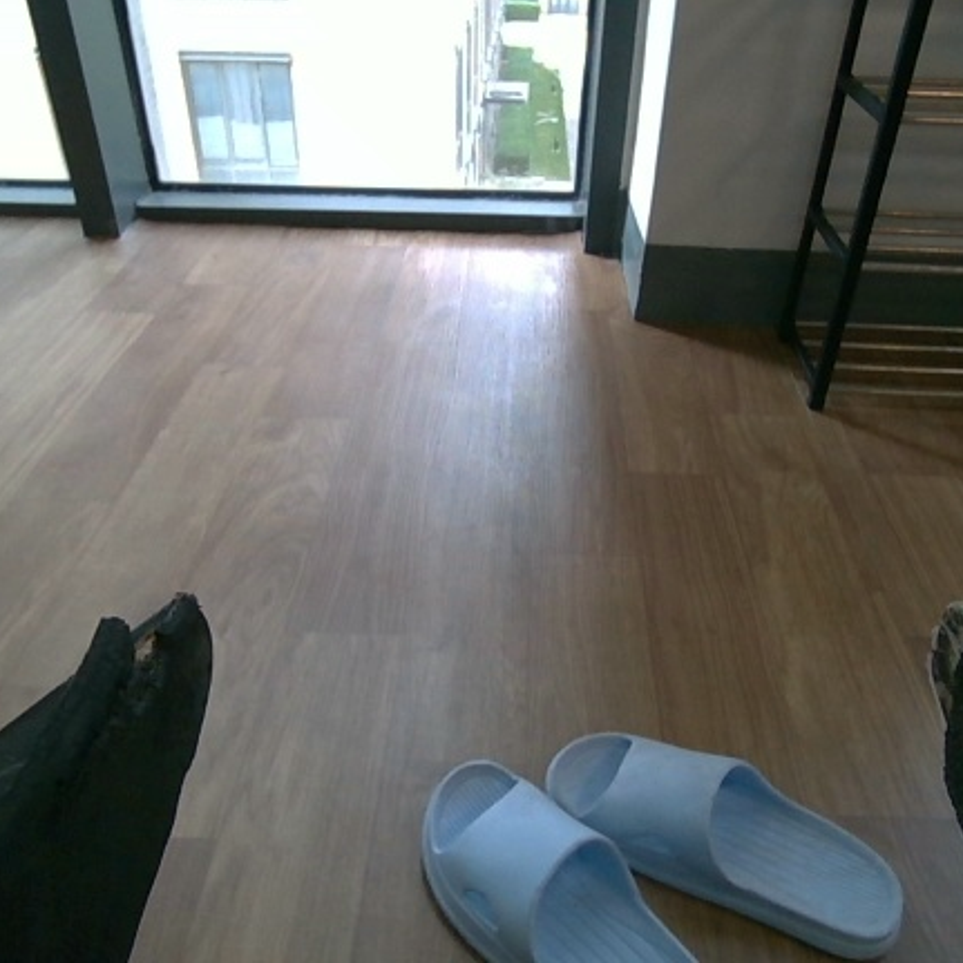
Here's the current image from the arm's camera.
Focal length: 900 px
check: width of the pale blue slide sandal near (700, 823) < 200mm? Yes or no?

Yes

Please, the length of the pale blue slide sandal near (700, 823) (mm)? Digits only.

231

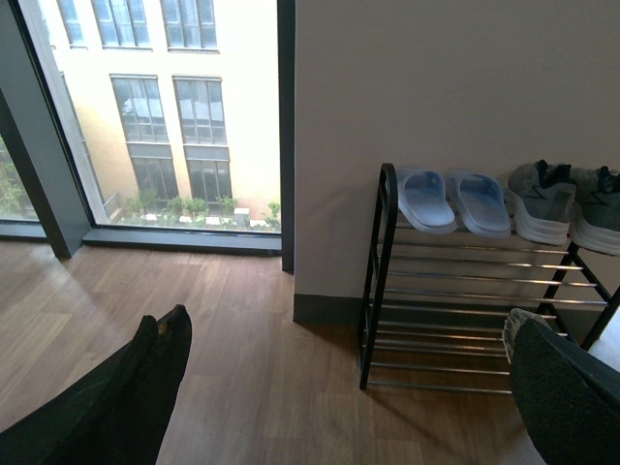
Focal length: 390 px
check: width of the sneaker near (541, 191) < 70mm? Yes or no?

No

